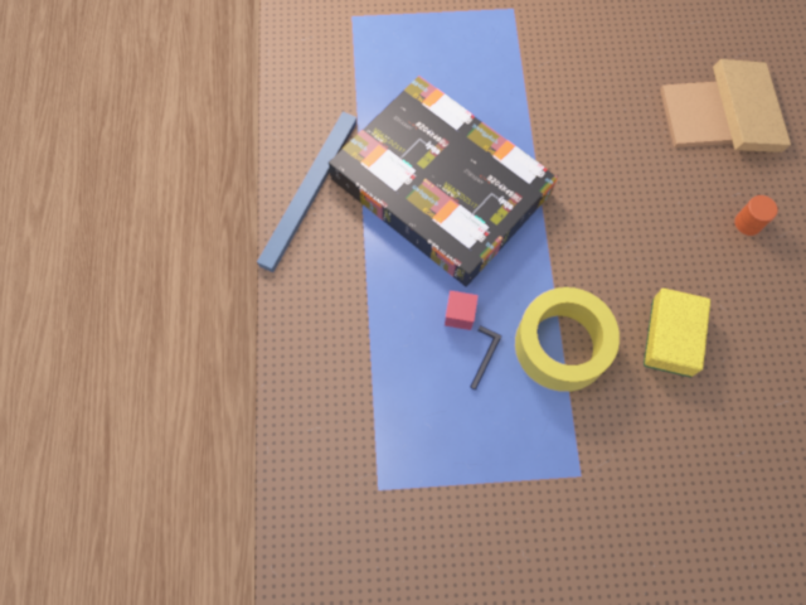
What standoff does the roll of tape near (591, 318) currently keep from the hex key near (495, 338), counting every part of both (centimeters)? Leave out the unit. 1.6
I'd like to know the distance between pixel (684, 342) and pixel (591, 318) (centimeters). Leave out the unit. 10.8
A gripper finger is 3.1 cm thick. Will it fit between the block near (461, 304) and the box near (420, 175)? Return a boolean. False
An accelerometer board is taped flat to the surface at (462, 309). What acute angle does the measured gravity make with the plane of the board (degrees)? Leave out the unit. 90
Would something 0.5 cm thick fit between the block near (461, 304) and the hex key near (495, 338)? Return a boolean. True
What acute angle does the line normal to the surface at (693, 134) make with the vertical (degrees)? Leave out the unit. 0
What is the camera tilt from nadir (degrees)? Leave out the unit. 20
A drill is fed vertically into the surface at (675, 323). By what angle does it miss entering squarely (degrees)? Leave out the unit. 0
